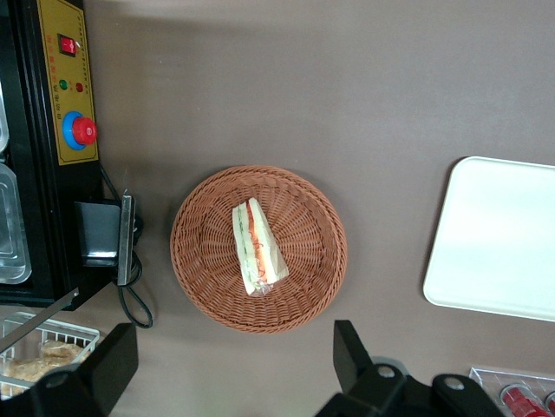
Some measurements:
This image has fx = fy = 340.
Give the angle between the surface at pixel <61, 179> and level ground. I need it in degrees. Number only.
88
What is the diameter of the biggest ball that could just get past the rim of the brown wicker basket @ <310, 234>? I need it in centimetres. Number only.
27
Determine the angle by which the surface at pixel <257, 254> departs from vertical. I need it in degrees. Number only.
47
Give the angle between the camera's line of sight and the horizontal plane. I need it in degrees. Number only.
76
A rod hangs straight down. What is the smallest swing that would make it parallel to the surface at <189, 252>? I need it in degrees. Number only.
33
